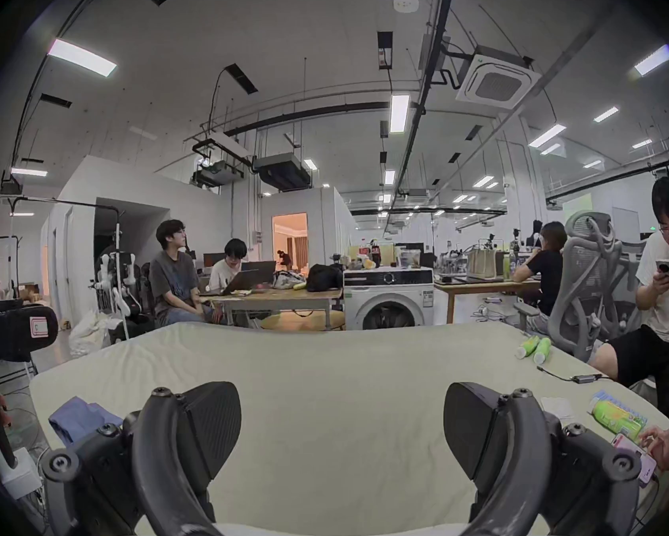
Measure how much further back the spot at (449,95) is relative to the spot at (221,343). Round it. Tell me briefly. by 11 feet
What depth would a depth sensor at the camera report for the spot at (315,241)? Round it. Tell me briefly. The depth is 21 feet.
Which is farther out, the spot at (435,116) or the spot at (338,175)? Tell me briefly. I'd go with the spot at (338,175).
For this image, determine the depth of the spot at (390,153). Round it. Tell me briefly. Roughly 26 feet.
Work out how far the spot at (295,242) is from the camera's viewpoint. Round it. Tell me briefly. 23 feet, roughly.
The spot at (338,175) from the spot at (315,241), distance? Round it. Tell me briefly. About 12 feet apart.
